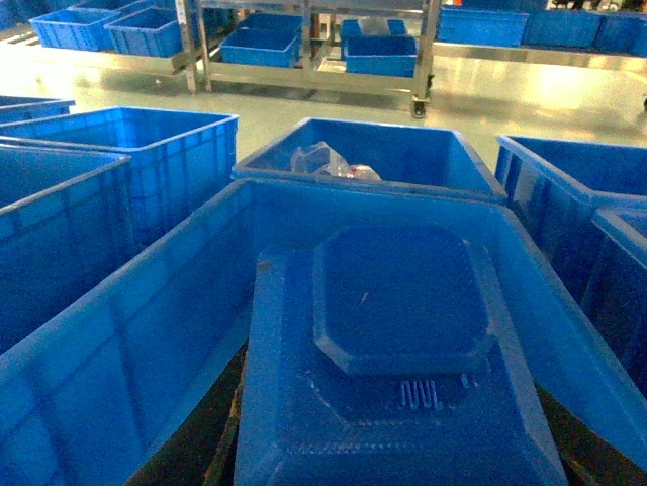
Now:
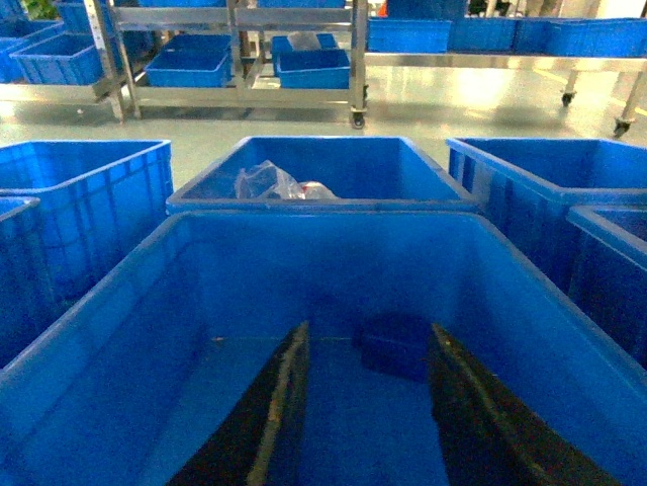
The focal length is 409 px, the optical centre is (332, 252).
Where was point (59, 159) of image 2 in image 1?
[141, 125]
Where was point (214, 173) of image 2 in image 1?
[275, 148]
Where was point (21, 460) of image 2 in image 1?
[123, 337]
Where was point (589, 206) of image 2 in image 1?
[613, 209]
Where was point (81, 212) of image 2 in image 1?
[160, 171]
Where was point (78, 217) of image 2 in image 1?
[157, 175]
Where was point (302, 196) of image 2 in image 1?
[350, 176]
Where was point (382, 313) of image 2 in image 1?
hidden
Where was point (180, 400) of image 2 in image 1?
[227, 334]
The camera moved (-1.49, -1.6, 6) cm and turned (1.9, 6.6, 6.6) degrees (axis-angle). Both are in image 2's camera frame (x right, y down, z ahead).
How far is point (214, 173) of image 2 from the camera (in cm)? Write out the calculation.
Match in image 1: (275, 148)
Lens distortion: small
Corrected for the turn = (275, 148) rotated by (-1.9, -6.6, -6.6) degrees = (216, 170)
Shift in y = 170 − 173 = -3 px, too small to triangulate
Depth ≈ 59.0 cm
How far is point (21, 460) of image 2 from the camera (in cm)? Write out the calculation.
Match in image 1: (123, 337)
Lens distortion: small
Corrected for the turn = (123, 337) rotated by (-1.9, -6.6, -6.6) degrees = (71, 386)
Shift in y = 386 − 460 = -74 px
Pixels from centre = 386 − 252 = 134 px
Depth = (focal length × move down − pixels from centre × move ahead) ÷ shift = (409 × (-1.6) − 134 × 6) ÷ (-74) = (-654.4 − 804) ÷ (-74) = -1458.4 ÷ (-74) = 19.7 cm
